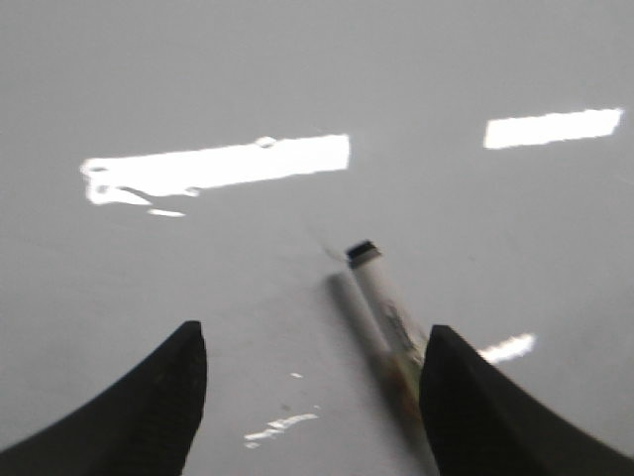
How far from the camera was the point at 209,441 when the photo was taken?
192mm

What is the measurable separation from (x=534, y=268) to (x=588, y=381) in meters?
0.067

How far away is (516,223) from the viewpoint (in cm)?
29.1

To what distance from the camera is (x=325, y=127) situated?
0.859 ft

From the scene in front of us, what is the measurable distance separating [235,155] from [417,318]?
121 mm

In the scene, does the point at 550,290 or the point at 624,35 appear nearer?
the point at 550,290

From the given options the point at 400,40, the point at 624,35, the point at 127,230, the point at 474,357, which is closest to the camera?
the point at 474,357

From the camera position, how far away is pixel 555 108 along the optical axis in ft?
1.119

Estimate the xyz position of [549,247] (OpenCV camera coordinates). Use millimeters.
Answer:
(139, 17, 295)

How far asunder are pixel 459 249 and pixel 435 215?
22mm

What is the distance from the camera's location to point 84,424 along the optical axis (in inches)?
2.79

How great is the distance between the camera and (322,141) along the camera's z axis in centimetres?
25.8

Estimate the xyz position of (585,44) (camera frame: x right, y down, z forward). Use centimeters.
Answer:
(20.7, -13.4, 38.1)

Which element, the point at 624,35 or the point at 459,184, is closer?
the point at 459,184

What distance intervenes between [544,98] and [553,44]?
5.6 centimetres

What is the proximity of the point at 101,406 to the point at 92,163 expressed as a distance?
6.14 inches

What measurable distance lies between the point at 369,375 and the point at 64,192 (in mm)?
153

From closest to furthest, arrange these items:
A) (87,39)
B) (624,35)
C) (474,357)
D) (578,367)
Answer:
(474,357) → (87,39) → (578,367) → (624,35)

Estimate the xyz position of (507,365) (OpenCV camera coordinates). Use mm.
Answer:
(99, 76, 255)

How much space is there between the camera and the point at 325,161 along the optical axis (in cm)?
25.5

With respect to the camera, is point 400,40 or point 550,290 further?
point 400,40

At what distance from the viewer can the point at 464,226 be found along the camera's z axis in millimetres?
275

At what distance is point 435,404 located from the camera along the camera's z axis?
0.337 feet
